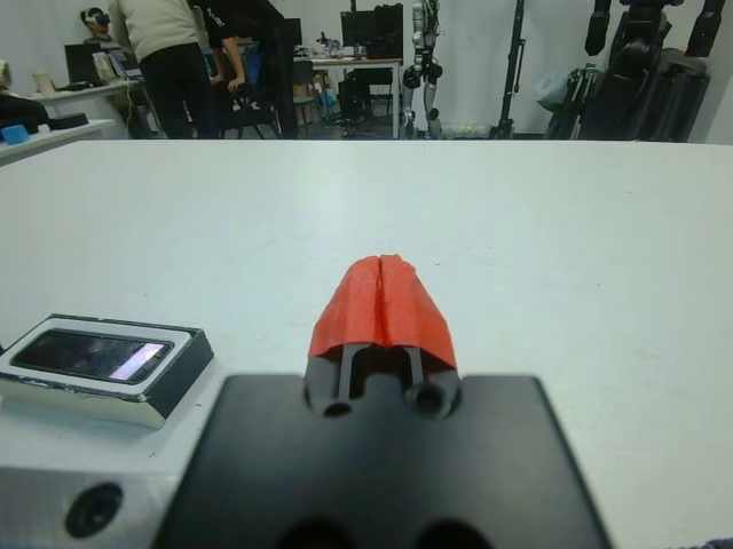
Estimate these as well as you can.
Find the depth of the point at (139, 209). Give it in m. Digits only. 0.421
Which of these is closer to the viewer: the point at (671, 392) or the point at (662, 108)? point at (671, 392)
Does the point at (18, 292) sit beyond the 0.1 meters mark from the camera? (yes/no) yes
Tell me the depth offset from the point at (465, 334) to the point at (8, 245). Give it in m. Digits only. 0.140
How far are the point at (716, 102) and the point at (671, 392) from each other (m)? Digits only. 1.989
